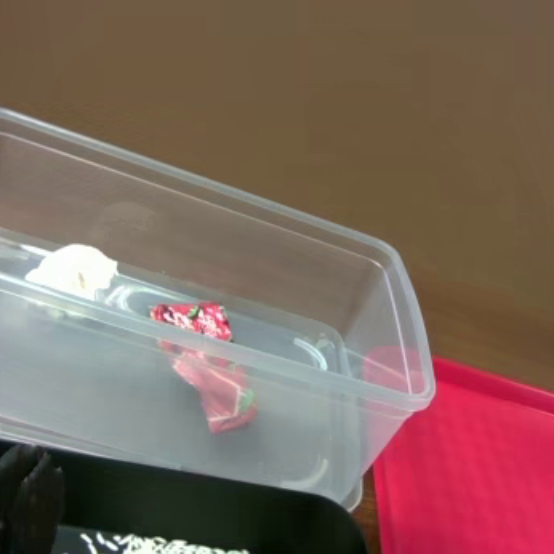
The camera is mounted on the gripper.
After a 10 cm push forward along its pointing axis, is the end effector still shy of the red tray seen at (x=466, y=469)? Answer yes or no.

yes

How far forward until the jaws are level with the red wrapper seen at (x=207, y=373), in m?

0.127 m ahead.

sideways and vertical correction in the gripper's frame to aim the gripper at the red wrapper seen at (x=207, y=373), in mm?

Move the gripper 47 mm to the left and 68 mm down.

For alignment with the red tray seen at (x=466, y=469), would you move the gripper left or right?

Right, as far as I can tell.

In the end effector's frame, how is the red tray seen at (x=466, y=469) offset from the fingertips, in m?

Measured from the fingertips in the end effector's frame, the red tray seen at (x=466, y=469) lies 0.112 m to the right, 0.206 m down and 0.205 m forward.

